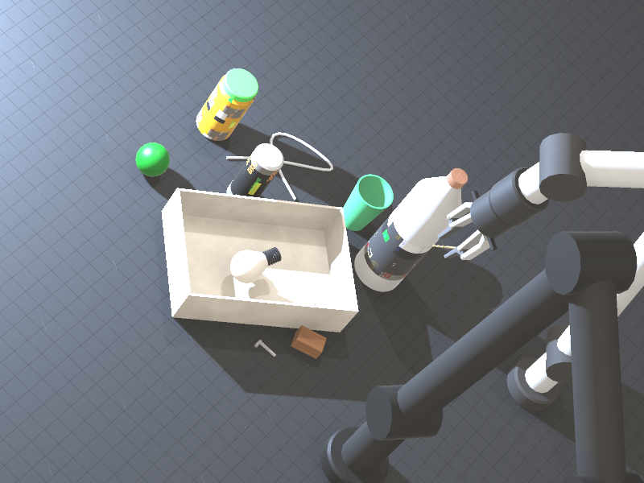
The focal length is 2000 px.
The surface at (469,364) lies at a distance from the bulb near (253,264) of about 0.53 meters.
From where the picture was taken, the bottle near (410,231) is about 3.29 meters away.
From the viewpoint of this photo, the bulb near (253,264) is 3.27 meters away.
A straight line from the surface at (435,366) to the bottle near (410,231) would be 0.41 meters long.
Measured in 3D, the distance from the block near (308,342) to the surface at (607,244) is 0.80 meters.
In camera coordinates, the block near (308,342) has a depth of 3.29 meters.
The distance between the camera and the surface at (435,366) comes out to 2.94 meters.
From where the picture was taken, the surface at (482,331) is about 2.82 meters away.
